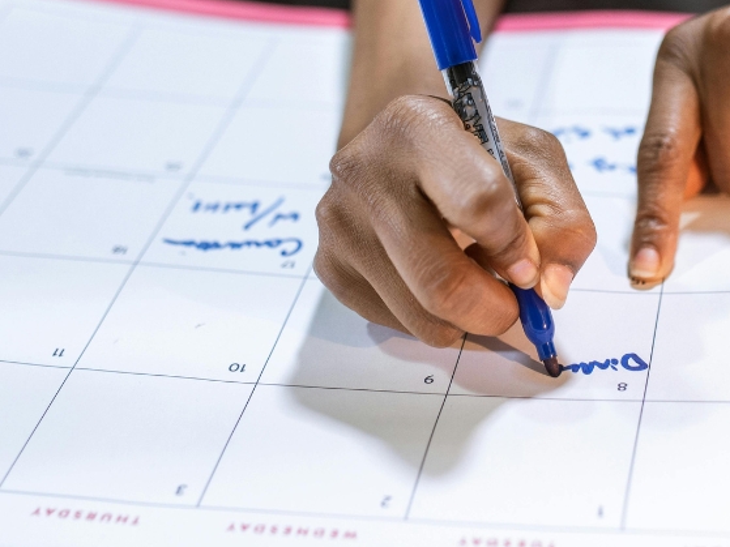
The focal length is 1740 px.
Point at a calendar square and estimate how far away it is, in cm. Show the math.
Pixel: (327, 452)
Endpoints: (217, 470), (428, 436)
Apparent span = sqrt((428 - 217)^2 + (470 - 436)^2) = 214 px
Real span ≈ 6.1 cm
Distance from the camera = focal length * real span / apparent span = 1740 * 6.1 / 214 = 49.6 cm
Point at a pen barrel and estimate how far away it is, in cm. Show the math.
Pixel: (492, 146)
Endpoints: (461, 63), (550, 358)
Apparent span = sqrt((550 - 461)^2 + (358 - 63)^2) = 308 px
Real span ≈ 9.2 cm
Distance from the camera = focal length * real span / apparent span = 1740 * 9.2 / 308 = 52.0 cm
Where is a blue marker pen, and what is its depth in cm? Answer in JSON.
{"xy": [464, 76], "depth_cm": 52.2}
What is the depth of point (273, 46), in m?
0.701
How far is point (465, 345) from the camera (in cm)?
53.5
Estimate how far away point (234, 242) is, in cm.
58.3
